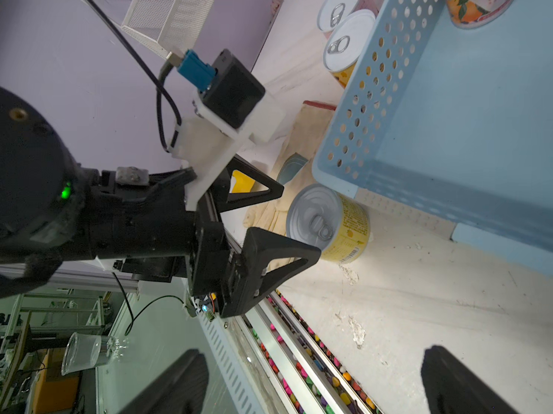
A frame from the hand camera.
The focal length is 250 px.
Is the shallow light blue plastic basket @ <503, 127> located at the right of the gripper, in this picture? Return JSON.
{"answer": true}
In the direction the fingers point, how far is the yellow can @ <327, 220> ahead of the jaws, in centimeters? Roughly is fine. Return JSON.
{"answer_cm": 17}
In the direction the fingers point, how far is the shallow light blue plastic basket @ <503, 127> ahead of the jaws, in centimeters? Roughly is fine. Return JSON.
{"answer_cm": 17}
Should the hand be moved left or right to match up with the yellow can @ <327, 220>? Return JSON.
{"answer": "right"}
